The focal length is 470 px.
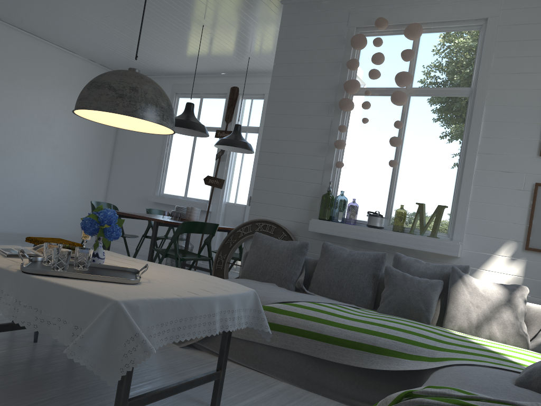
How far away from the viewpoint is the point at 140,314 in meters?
2.10

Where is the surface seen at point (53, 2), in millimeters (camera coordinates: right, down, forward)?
(-3089, -2962, 6657)

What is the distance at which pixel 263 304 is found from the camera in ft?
12.1

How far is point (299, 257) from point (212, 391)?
1.72 meters

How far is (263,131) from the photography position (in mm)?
5451

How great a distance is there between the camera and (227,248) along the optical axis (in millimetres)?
5434

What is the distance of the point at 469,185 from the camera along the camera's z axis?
427 cm

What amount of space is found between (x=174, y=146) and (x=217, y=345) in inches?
247

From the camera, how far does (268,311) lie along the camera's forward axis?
361 cm

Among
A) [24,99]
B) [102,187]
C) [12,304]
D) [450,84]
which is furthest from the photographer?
[102,187]

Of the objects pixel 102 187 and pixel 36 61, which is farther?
pixel 102 187

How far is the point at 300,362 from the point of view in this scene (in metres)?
3.38

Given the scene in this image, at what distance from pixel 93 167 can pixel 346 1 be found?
21.8 ft

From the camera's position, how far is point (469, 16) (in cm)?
441

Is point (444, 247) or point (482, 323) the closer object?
point (482, 323)

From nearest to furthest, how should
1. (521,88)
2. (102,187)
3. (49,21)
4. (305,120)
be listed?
1. (521,88)
2. (305,120)
3. (49,21)
4. (102,187)

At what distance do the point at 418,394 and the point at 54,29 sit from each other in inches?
321

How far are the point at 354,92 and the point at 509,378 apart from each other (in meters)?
3.23

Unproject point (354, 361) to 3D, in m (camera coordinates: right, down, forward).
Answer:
(0.56, 1.01, 3.15)

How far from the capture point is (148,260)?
563 cm

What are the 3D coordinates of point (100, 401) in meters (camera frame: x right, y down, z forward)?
(-0.95, 1.06, 2.62)

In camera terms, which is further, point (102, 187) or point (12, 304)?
point (102, 187)

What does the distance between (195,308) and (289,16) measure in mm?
4135
